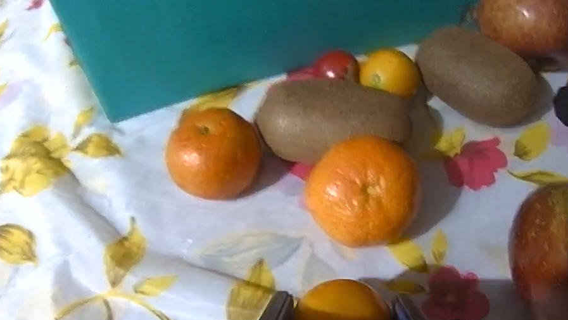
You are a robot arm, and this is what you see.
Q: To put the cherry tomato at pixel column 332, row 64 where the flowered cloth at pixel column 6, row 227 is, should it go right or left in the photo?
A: Left.
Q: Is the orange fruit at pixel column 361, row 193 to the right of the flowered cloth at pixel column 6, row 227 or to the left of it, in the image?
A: Right.
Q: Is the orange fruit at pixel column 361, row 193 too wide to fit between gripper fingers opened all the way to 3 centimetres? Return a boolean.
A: True
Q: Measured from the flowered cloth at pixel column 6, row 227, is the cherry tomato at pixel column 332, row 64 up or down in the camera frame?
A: Up.
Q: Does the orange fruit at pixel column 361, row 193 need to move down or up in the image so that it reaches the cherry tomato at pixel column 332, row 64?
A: Up.
